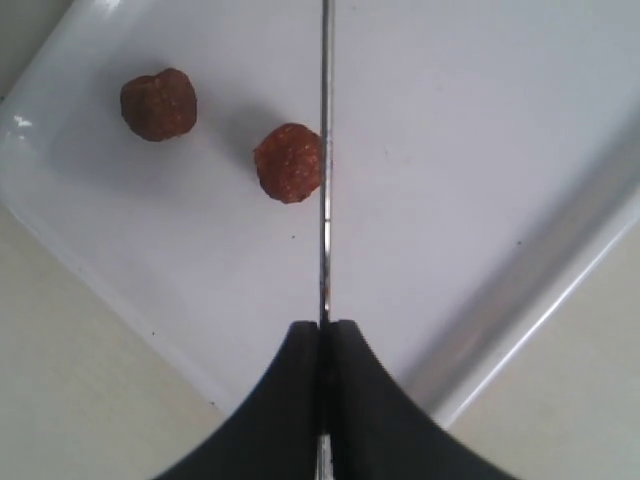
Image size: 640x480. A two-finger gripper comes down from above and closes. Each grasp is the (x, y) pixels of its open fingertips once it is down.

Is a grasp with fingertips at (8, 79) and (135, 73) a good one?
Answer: No

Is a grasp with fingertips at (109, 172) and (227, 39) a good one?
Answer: Yes

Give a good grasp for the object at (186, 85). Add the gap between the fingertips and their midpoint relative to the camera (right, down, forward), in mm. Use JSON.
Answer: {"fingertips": [[139, 168], [194, 44]], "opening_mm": 49, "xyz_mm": [-54, -41, 177]}

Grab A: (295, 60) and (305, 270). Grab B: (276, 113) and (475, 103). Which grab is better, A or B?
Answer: A

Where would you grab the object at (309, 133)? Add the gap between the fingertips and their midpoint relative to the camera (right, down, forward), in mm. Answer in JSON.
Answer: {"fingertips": [[265, 228], [329, 104]], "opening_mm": 48, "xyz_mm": [-7, -18, 169]}

